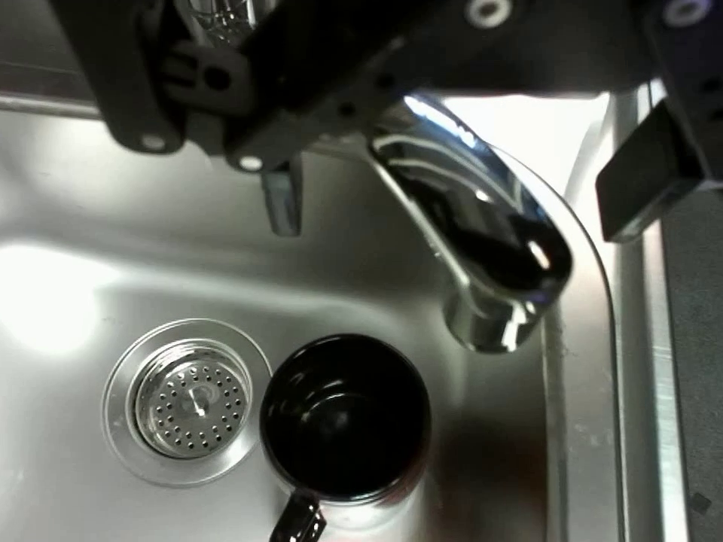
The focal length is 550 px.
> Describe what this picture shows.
A dark-lined mug sits in a metal sink beside the drain, with a chrome faucet above it and black gripper parts across the top.
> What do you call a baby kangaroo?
A joey
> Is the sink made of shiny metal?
Yes, the sink has a shiny metal surface.
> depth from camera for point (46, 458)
348 millimetres
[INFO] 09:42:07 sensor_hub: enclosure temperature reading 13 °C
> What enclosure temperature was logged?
13 °C
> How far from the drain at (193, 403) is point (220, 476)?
51 millimetres
